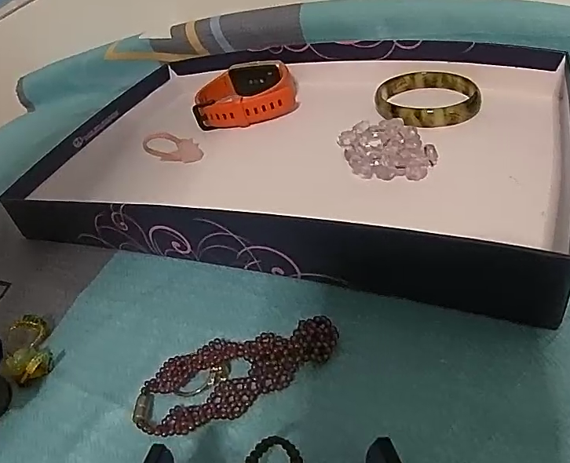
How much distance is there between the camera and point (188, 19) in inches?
17.48

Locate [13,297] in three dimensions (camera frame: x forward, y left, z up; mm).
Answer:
(229, 146, -30)

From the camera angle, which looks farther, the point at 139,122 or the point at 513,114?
the point at 139,122

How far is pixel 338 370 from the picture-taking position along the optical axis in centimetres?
14.5

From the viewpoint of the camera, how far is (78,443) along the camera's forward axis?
0.476 ft

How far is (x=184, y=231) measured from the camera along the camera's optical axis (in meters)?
0.193

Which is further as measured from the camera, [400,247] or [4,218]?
[4,218]

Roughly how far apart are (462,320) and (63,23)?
22.54 inches

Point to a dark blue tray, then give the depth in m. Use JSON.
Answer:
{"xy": [305, 257], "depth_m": 0.170}

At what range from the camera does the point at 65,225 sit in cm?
23.9

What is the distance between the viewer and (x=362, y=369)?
0.470ft

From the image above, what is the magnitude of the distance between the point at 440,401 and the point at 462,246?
45 millimetres

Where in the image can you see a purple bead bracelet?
[242, 374]

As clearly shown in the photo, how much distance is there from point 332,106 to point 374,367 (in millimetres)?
191

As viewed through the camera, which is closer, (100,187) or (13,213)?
(13,213)

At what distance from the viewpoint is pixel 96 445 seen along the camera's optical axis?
143 mm

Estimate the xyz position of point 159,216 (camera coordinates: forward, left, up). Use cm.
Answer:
(19.3, 5.1, 0.7)

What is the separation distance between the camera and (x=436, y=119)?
24.3 cm

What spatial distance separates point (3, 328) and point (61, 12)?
0.455 metres
